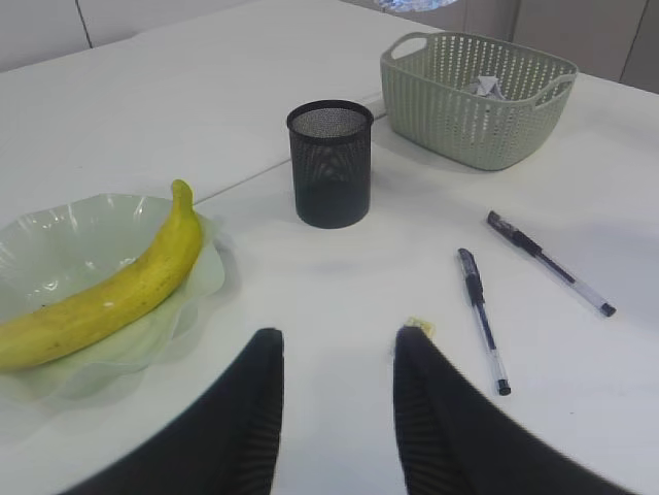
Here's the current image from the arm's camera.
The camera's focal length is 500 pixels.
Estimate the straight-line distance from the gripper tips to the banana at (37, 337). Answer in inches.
13 inches.
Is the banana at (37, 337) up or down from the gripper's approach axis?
Down.
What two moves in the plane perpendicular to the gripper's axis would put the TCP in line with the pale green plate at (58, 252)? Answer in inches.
10 inches left, 4 inches down.
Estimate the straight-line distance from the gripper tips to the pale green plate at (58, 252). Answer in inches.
16 inches.
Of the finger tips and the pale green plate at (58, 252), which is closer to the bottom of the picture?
The finger tips.
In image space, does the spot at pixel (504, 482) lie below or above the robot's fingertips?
Below.
